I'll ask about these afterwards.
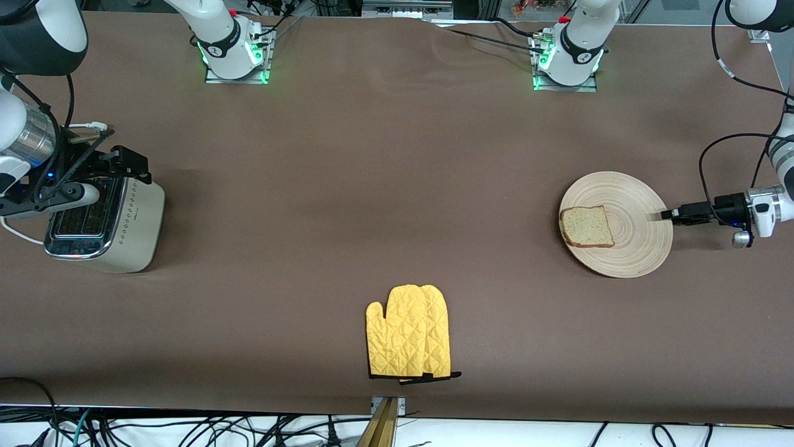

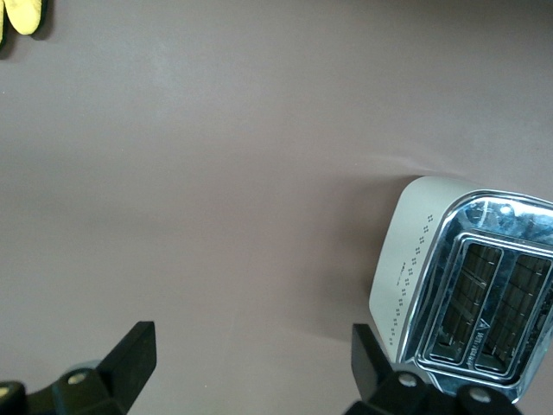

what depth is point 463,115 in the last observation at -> about 0.49m
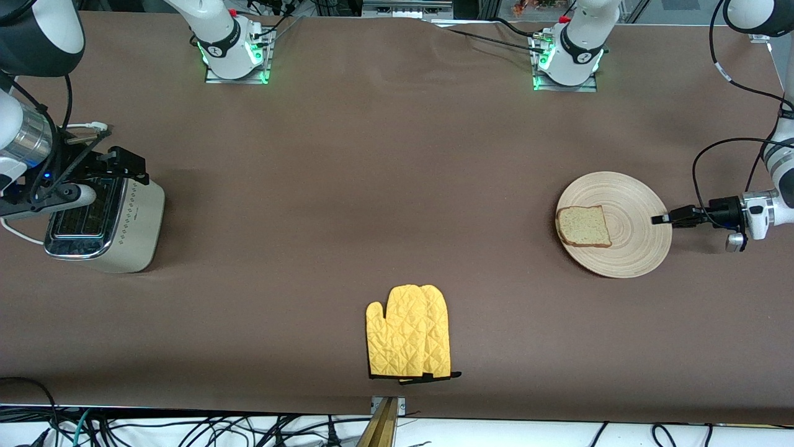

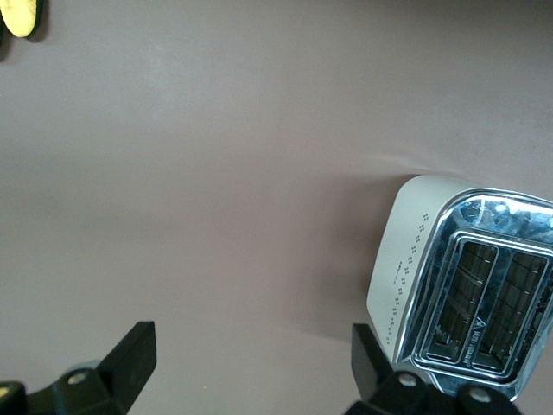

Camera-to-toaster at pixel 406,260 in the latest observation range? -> about 0.40m
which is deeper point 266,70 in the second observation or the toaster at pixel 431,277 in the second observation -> point 266,70 in the second observation
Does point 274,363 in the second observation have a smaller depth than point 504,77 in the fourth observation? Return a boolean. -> false
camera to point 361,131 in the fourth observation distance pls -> about 0.50m
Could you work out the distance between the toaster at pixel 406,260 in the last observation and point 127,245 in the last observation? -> about 0.43m
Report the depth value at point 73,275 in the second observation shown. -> about 0.57m
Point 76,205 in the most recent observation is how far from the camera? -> about 0.55m
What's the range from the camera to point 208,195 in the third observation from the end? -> about 0.53m
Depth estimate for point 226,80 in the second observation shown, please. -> about 0.50m
